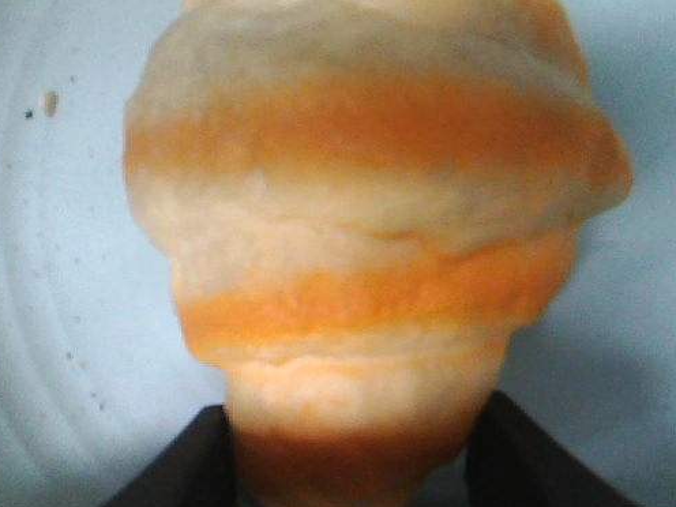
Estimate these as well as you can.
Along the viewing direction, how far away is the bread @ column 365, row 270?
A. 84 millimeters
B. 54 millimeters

A. 84 millimeters

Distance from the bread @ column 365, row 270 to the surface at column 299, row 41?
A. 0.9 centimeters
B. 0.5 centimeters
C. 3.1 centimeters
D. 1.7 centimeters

C. 3.1 centimeters

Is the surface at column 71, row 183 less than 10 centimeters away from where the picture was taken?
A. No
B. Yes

A. No

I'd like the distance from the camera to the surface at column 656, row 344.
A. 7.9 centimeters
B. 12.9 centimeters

B. 12.9 centimeters

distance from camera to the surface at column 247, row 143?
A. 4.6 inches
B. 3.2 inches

B. 3.2 inches

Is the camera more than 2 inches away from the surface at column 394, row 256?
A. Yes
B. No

A. Yes

